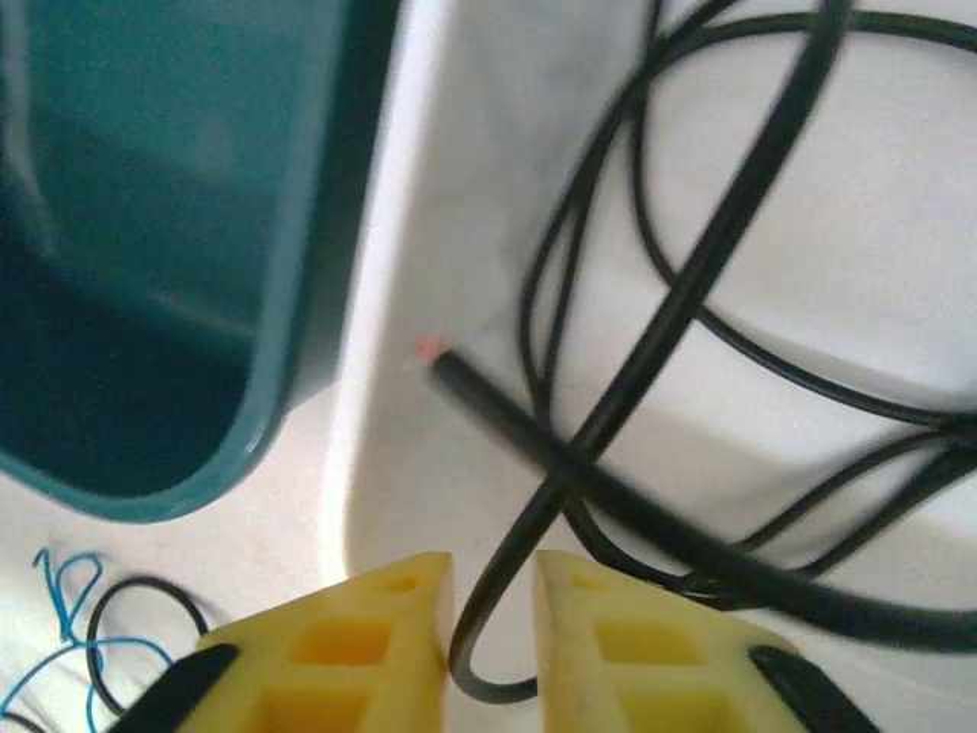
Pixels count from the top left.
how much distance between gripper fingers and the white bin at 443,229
Approximately 5.6 cm.

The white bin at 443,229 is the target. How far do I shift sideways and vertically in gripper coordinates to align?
Left: 0.8 cm / up: 4.9 cm.

